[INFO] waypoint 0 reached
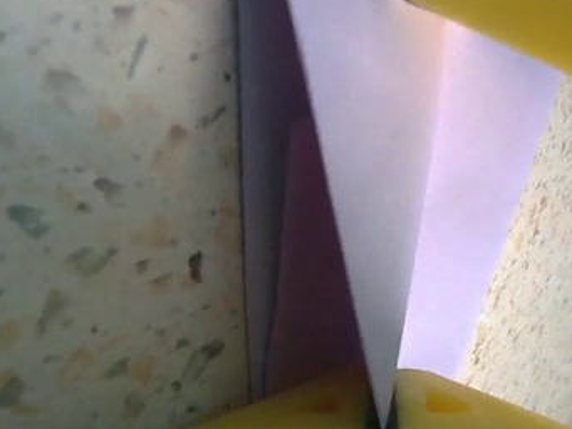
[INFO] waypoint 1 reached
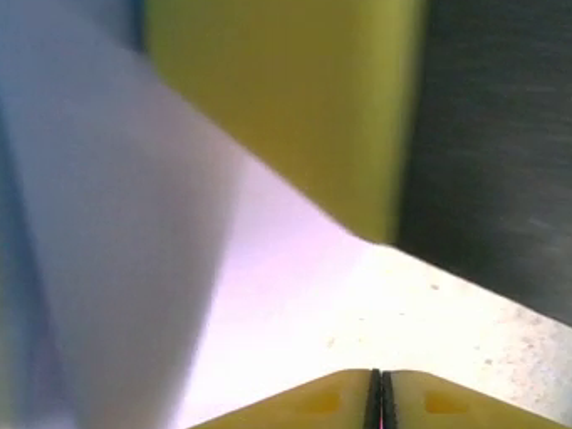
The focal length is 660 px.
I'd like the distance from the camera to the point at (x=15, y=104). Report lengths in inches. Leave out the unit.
3.1

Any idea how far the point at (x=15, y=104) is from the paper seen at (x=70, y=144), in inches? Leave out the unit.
0.3

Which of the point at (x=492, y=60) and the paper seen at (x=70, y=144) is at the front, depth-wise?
point at (x=492, y=60)

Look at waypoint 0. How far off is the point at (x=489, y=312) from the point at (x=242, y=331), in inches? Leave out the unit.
3.7

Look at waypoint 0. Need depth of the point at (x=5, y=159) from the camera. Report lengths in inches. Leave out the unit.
2.0

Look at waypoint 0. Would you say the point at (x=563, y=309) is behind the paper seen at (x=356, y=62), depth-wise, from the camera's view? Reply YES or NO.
YES

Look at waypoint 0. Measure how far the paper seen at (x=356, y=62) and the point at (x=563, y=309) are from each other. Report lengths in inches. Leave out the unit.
7.2

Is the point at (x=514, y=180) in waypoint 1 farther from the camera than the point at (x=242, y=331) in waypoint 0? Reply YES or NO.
NO

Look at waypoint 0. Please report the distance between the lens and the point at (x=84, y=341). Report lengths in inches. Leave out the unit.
2.4

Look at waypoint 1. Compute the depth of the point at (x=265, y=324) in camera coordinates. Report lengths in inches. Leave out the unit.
5.0

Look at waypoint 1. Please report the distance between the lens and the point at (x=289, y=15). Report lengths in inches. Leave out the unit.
2.5

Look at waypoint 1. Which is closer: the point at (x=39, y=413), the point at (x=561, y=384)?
point at (x=39, y=413)

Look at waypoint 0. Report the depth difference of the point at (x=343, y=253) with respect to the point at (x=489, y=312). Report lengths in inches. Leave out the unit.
-2.7

